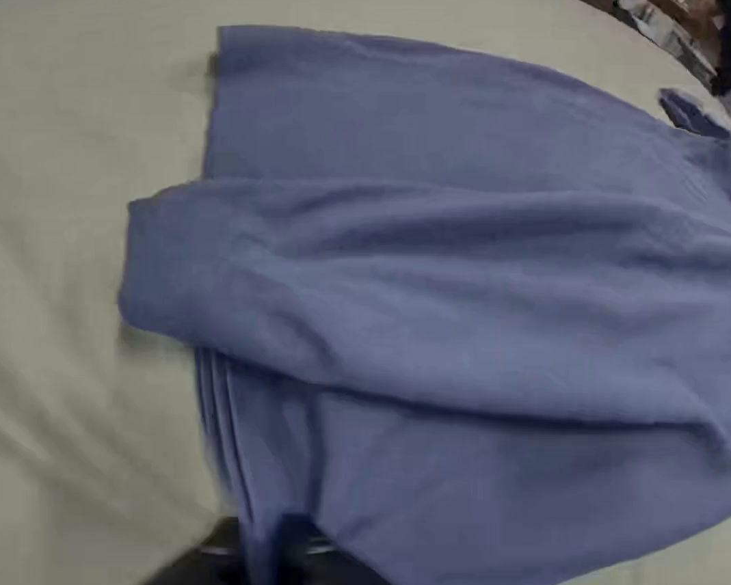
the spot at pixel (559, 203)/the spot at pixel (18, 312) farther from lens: spot at pixel (559, 203)
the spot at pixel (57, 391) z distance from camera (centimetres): 9.4
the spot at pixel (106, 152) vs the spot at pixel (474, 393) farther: spot at pixel (106, 152)
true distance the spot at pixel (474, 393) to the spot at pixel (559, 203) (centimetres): 9.8
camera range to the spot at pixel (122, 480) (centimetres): 8.8
